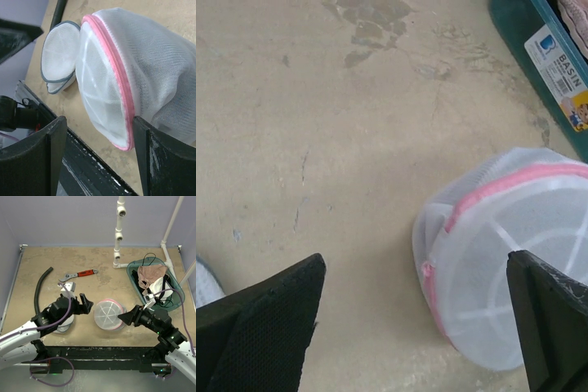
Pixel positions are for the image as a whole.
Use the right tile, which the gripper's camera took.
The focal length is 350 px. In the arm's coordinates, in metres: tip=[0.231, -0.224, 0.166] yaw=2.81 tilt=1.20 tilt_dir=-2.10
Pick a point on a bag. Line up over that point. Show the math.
Bag: pixel (533, 237)
Going straight down, the gripper lands at: (342, 285)
Offset right in the picture ~ 0.086 m
Offset up in the picture ~ 0.023 m
Picture right, in the arm's axes = (cos(yaw), sin(yaw)) = (cos(2.81), sin(2.81)) = (-0.946, 0.326)
Picture up, in the arm's axes = (-sin(yaw), cos(yaw)) = (-0.326, -0.946)
Move = offset right * picture right + offset up * picture up = 0.086 * (-0.946, 0.326) + 0.023 * (-0.326, -0.946) = (-0.089, 0.006) m
Target = tip + move = (0.231, -0.224) + (-0.089, 0.006) = (0.142, -0.218) m
Distance to move = sqrt((-0.089)**2 + 0.006**2) = 0.089 m
Lined up before the move (within 0.02 m)? 0.089 >= 0.02, so no
